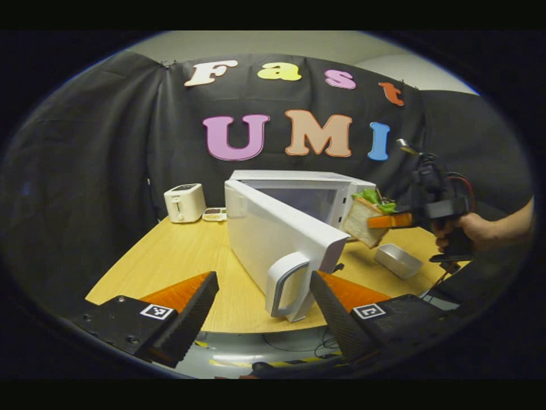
- How distant is the point at x=303, y=140 from the point at x=141, y=218?
[A] 10.2 in
[B] 36.8 in
[C] 19.4 in
- B
- How distant is the point at x=261, y=111 from the point at x=120, y=196?
[A] 97.8 in
[B] 31.0 in
[C] 55.1 in
- B
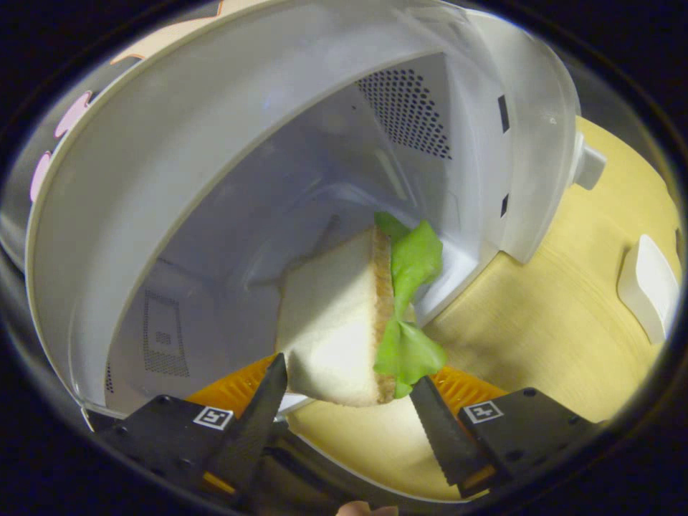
- How distant is the point at x=524, y=323 from the point at x=313, y=363?
[A] 13.7 in
[B] 24.6 in
[C] 7.7 in
[D] 44.0 in
- C
- How distant is the point at x=329, y=394 from the point at x=459, y=177?
[A] 6.2 in
[B] 15.4 in
[C] 24.4 in
[D] 9.8 in
- A
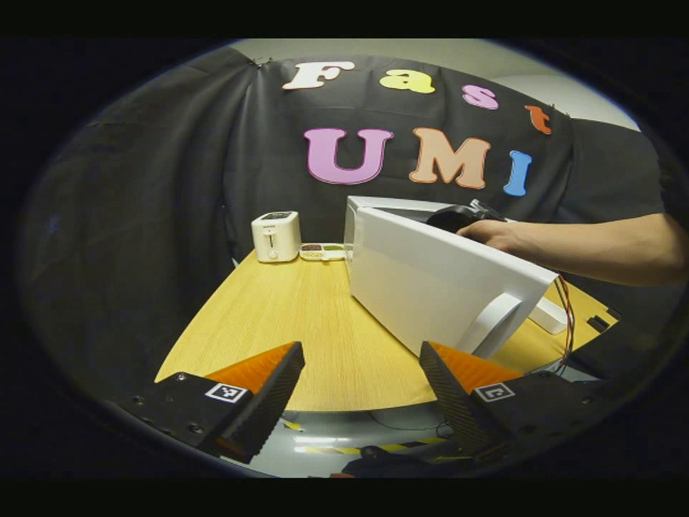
- How distant is the point at x=454, y=116 from the point at x=236, y=291?
[A] 18.4 in
[B] 84.8 in
[C] 39.5 in
- C
- How distant is the point at x=189, y=343 from the point at x=524, y=306?
[A] 28.3 in
[B] 41.7 in
[C] 19.2 in
- C
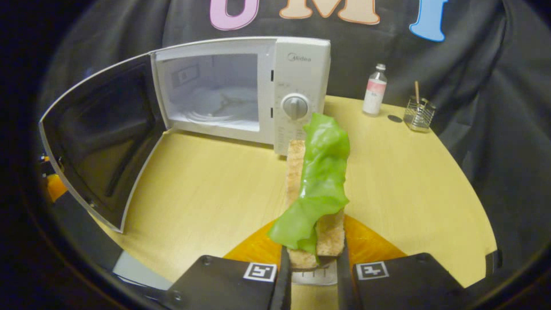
- How distant is the point at x=244, y=99 from the point at x=364, y=259?
[A] 38.0 in
[B] 10.2 in
[C] 24.5 in
[D] 15.8 in
- D
- How distant is the point at x=313, y=142 from the point at x=228, y=15?
[A] 77.6 in
[B] 19.8 in
[C] 31.2 in
[D] 49.2 in
- C
